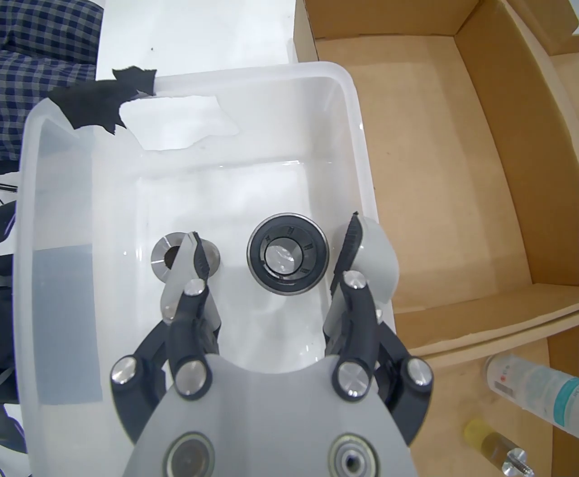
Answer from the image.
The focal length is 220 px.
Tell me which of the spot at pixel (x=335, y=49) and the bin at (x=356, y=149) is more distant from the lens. spot at pixel (x=335, y=49)
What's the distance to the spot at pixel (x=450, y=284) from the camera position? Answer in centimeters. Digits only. 19.9
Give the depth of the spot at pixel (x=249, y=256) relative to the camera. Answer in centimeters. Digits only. 13.4
